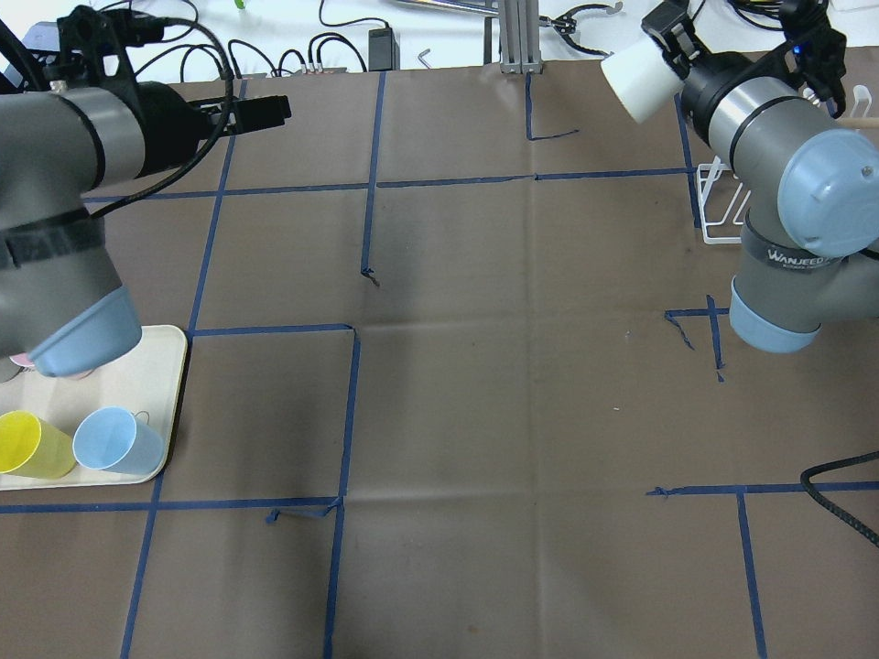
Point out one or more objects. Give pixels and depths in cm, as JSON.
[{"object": "black power adapter", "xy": [384, 50], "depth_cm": 120.5}, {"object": "aluminium frame post", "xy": [518, 19], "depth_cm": 97.0}]
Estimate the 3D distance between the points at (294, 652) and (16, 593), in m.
0.358
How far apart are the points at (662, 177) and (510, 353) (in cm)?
36.7
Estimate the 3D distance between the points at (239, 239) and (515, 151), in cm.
44.2
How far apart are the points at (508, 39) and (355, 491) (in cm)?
71.5
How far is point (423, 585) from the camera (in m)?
0.749
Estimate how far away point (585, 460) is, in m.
0.800
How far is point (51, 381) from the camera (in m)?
0.882
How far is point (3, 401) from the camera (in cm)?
87.4
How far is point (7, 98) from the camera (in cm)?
41.1
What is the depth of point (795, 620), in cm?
71.6
